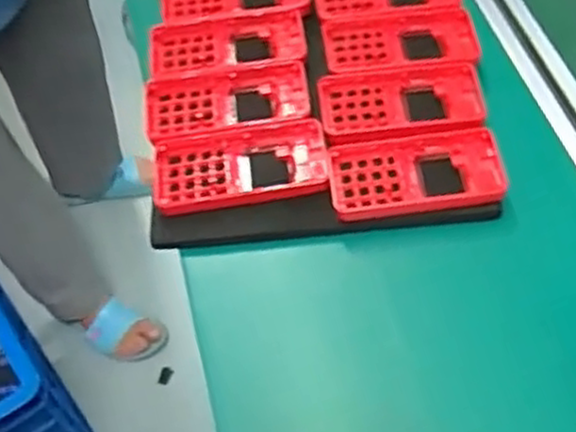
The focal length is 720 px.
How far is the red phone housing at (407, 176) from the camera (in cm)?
51.4
